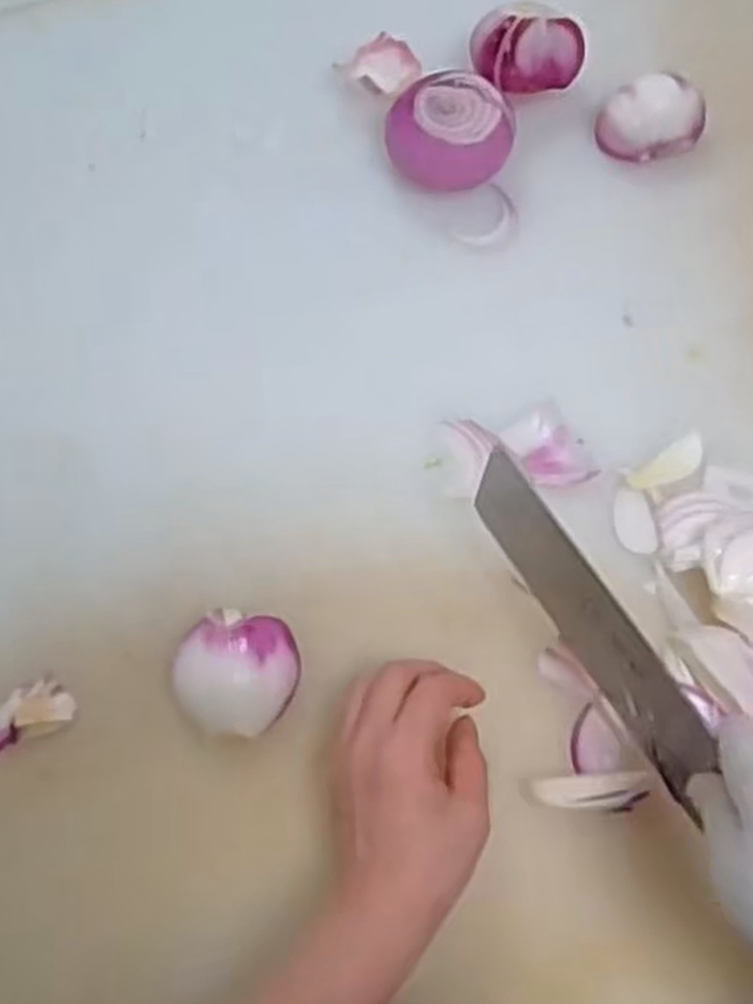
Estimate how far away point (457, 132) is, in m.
0.642
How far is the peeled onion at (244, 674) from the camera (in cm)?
51.9
